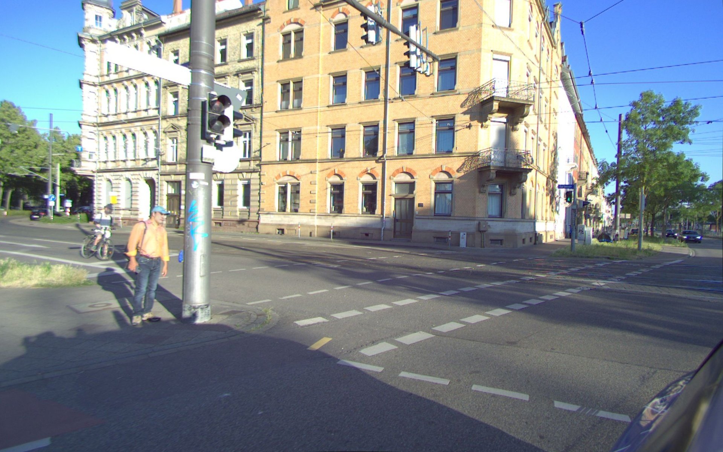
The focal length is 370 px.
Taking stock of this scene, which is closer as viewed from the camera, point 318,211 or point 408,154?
point 408,154

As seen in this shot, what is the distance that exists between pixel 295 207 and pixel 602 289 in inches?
816

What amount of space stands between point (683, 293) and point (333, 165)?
19.2 m

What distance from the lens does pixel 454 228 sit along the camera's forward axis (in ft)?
69.6

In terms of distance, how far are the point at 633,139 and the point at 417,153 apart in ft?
55.9

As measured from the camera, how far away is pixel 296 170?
25730mm

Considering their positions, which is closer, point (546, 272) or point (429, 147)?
point (546, 272)

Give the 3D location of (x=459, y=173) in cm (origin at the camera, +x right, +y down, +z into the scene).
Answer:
(579, -264, 2106)

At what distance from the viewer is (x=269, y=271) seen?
10.6m

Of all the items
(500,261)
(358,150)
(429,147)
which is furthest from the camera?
(358,150)

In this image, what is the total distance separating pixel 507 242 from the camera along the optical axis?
2112cm

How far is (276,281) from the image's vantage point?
9.12 meters

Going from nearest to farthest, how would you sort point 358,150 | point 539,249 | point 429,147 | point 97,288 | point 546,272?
point 97,288, point 546,272, point 539,249, point 429,147, point 358,150

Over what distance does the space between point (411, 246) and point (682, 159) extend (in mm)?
19572

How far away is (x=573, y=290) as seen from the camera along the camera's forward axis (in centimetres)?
847

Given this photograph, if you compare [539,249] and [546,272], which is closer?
[546,272]

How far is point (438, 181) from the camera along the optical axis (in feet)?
71.3

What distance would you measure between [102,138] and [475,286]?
39.2 meters

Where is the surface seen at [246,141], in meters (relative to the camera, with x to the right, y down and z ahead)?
(-8.23, -5.75, 28.04)

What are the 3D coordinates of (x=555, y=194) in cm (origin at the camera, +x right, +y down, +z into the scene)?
(1720, -227, 3226)

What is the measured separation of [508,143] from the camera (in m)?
21.2

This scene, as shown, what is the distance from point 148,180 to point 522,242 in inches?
1232

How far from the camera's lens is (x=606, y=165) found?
2849cm
